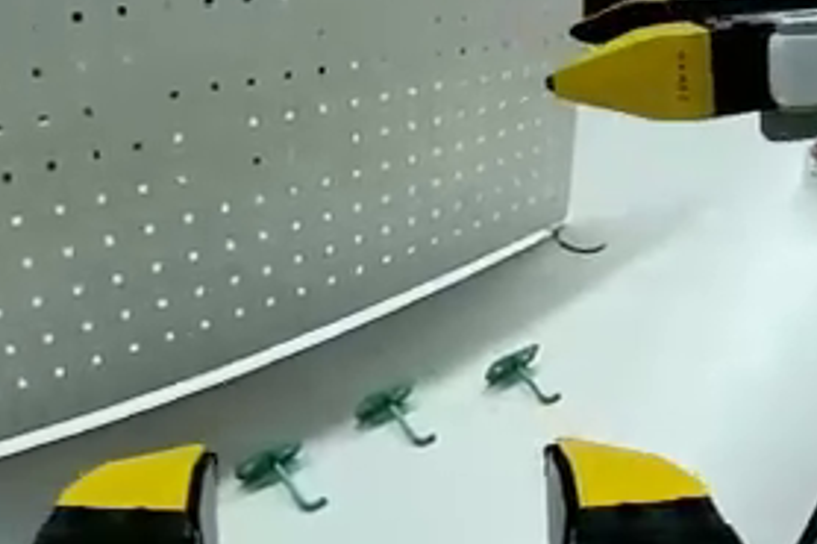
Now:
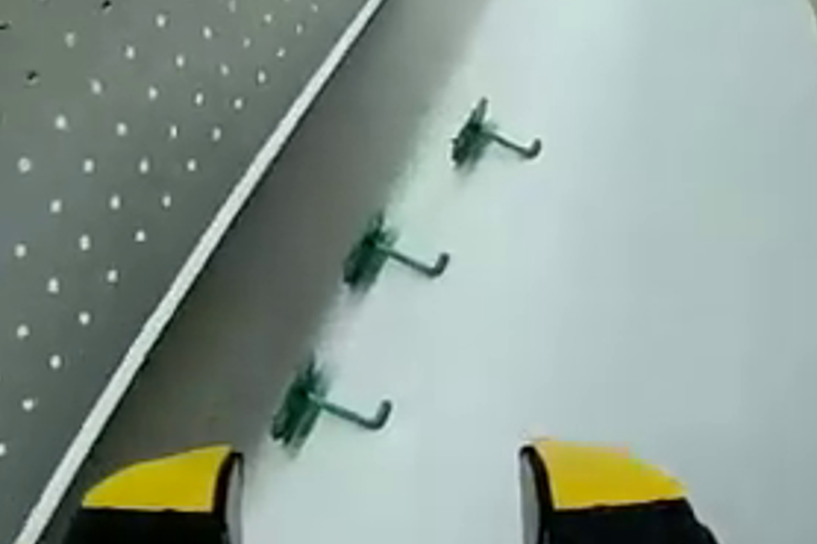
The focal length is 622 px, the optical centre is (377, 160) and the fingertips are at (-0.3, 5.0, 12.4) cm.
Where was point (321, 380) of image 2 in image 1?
[295, 463]
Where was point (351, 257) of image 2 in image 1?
[368, 401]
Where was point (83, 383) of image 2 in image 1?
[110, 386]
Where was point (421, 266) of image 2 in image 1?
[413, 435]
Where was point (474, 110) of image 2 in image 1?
[523, 349]
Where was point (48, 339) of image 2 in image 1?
[101, 344]
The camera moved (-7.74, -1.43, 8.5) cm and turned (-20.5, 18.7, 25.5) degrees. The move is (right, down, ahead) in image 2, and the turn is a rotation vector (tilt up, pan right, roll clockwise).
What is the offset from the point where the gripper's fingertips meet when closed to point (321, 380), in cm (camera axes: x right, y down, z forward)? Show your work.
Match in image 1: (295, 463)
Lens distortion: too large to triangulate
Depth ≈ 27.2 cm
Right of the camera ≈ -2.5 cm
Down from the camera ≈ 10.1 cm
Offset = (right, down, depth) - fingertips = (-2.5, 10.1, 27.2) - (-0.3, 5.0, 12.4) = (-2.2, 5.1, 14.8) cm
Is that point where the fingertips would close? no
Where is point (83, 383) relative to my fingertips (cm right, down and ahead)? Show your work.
Match in image 1: (110, 386)
Lens distortion: too large to triangulate
Depth ≈ 26.4 cm
Right of the camera ≈ -14.2 cm
Down from the camera ≈ 10.8 cm
Offset = (right, down, depth) - fingertips = (-14.2, 10.8, 26.4) - (-0.3, 5.0, 12.4) = (-13.9, 5.8, 14.0) cm
Is that point where the fingertips would close? no
